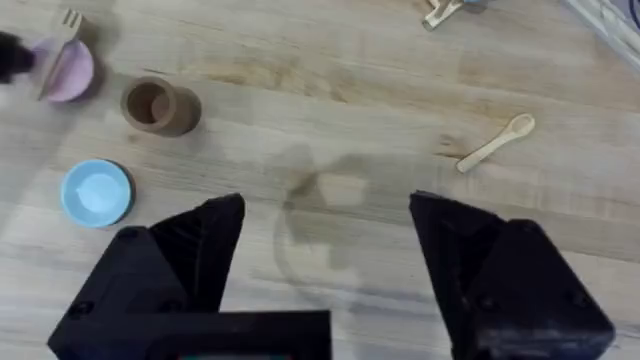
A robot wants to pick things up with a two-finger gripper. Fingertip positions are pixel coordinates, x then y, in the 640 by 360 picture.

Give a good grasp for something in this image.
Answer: [[146, 141], [177, 77]]

